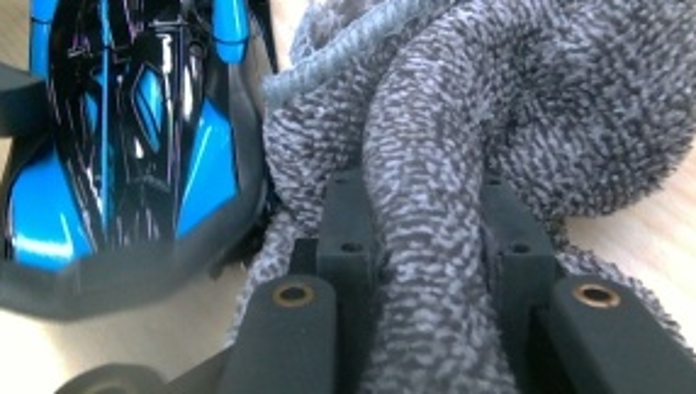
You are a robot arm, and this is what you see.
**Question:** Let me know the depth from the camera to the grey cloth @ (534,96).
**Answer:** 87 millimetres

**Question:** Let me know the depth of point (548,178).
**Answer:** 89 millimetres

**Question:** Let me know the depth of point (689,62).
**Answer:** 81 millimetres

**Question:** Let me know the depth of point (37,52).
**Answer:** 146 millimetres

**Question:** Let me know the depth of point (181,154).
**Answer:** 120 millimetres

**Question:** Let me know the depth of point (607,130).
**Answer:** 85 millimetres

